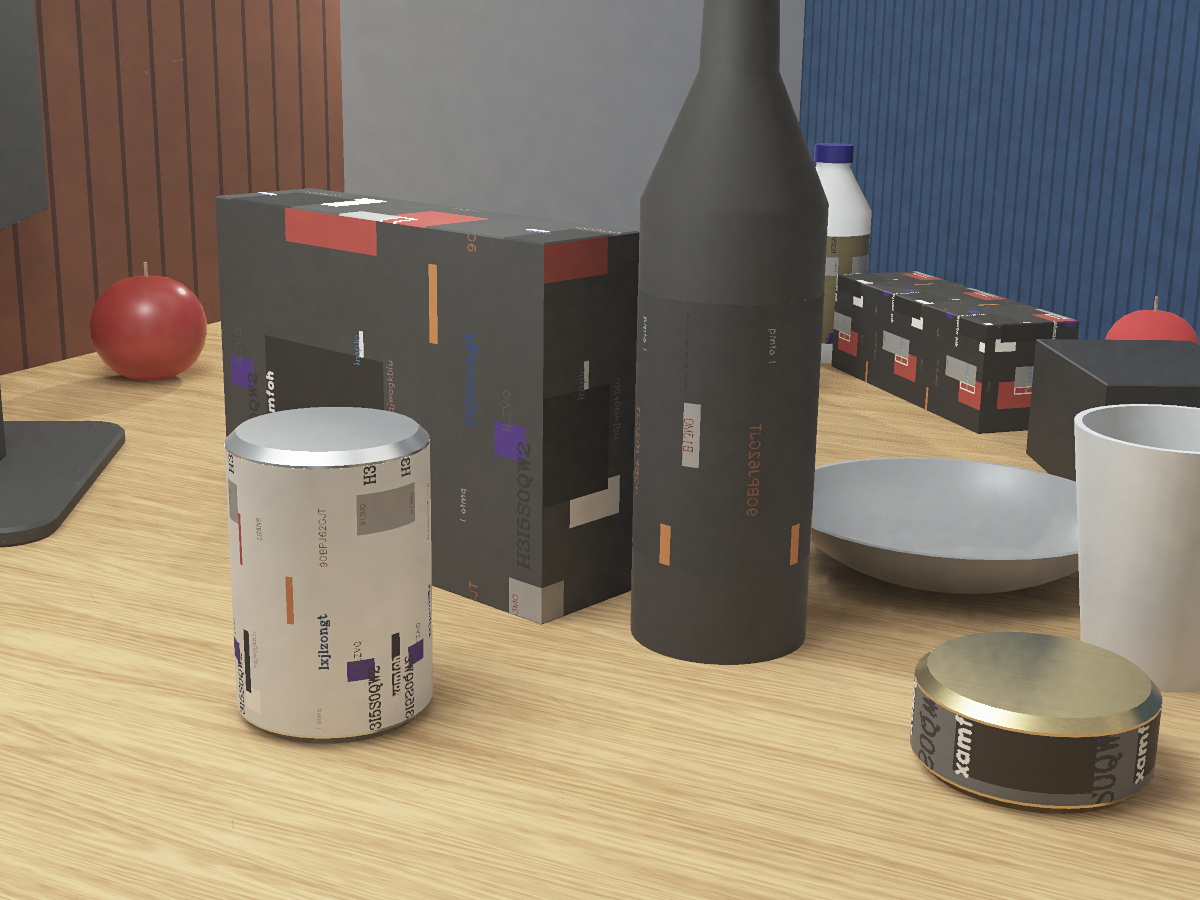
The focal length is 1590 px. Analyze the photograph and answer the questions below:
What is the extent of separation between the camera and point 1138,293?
3693 millimetres

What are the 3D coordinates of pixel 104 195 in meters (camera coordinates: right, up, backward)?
(-0.380, 0.195, -1.220)

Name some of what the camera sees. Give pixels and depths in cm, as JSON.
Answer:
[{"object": "box", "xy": [460, 363], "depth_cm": 69.8}]

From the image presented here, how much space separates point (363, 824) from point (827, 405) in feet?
2.12

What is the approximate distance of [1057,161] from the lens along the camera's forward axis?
3.85 m

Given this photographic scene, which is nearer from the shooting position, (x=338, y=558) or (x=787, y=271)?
(x=338, y=558)

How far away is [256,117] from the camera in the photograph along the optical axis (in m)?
1.37

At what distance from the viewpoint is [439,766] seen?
56.3 centimetres

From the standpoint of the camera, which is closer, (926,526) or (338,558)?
(338,558)

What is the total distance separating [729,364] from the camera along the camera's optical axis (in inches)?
24.50

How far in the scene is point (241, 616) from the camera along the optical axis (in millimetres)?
577

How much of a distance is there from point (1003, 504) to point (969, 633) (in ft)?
0.49

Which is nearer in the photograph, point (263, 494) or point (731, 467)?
point (263, 494)

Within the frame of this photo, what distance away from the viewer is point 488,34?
4.08 m

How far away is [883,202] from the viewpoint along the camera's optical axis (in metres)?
4.40

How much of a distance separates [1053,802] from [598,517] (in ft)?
0.82

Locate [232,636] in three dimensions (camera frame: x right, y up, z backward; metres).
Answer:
(-0.156, -0.079, -0.677)

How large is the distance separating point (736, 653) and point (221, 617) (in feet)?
0.74
